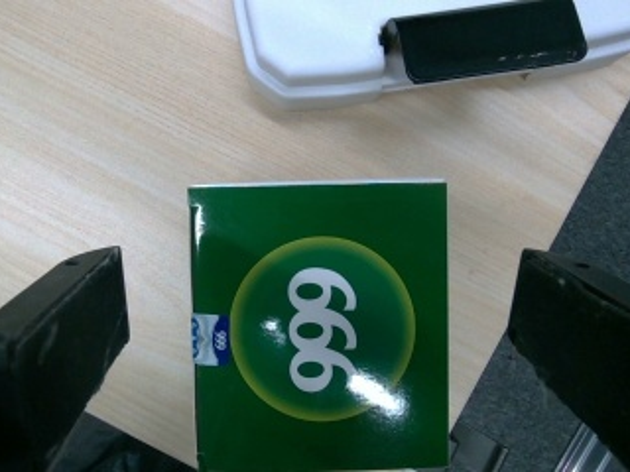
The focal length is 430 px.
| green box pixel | column 319, row 323 |
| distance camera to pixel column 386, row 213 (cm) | 12 |
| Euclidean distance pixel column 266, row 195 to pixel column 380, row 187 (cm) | 3 |
